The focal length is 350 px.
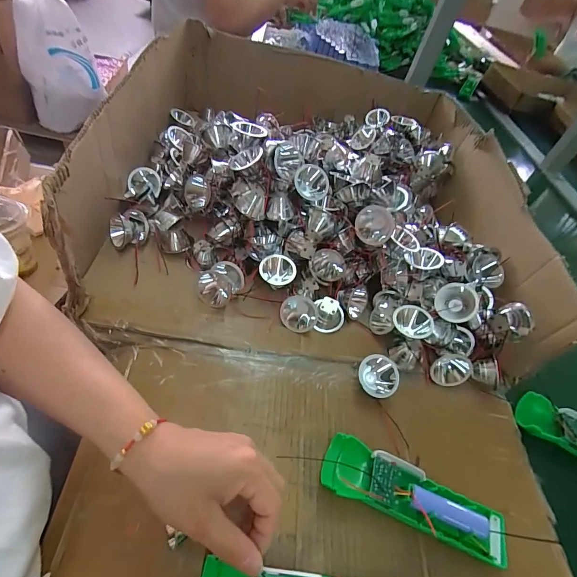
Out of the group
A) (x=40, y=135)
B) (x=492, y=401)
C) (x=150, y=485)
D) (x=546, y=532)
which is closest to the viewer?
(x=150, y=485)

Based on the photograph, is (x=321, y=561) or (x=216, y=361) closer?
(x=321, y=561)

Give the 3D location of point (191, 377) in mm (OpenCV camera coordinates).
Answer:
(-101, 93, 352)

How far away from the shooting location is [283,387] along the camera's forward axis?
362 millimetres

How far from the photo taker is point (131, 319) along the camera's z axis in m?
0.359

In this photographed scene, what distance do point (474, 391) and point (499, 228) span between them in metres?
0.208

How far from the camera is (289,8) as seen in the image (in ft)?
2.570

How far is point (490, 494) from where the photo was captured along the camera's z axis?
1.069 ft

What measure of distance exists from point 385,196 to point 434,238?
0.349ft

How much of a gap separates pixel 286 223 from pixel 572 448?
0.388 metres

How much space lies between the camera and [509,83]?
39.47 inches

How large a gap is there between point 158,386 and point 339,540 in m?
0.212

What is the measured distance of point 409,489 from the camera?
0.293 meters

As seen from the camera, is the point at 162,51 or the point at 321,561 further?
the point at 162,51

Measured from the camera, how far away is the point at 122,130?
0.403 metres

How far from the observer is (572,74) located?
3.321ft

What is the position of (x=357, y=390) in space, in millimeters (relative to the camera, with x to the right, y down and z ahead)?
(73, 111, 377)

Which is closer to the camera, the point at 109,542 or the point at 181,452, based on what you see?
the point at 181,452

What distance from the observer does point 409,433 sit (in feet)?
1.160

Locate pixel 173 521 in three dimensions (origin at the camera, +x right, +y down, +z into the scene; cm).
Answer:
(-7.3, 14.8, 21.3)

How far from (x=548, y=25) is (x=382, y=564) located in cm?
144.4

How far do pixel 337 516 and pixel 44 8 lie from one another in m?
1.280

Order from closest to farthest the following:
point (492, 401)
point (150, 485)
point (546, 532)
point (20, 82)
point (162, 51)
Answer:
point (150, 485) → point (546, 532) → point (492, 401) → point (162, 51) → point (20, 82)
